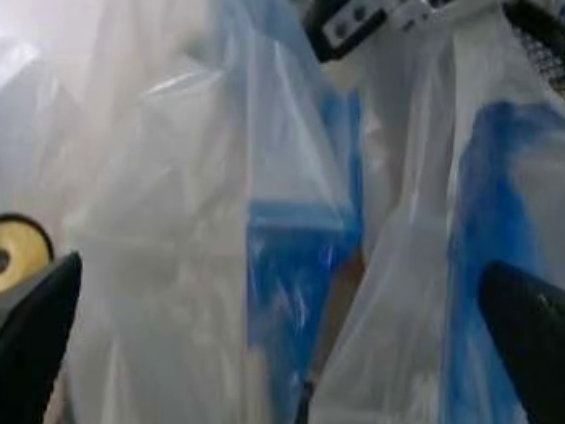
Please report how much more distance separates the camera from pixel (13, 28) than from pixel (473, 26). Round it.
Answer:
25cm.
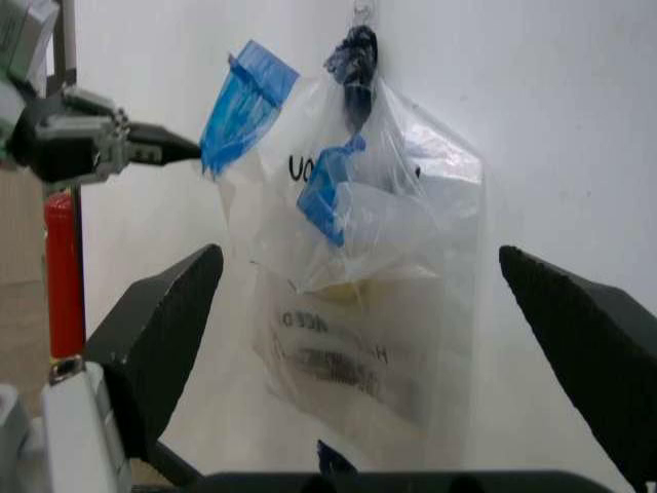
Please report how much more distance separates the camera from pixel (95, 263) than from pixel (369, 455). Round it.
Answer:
37cm.
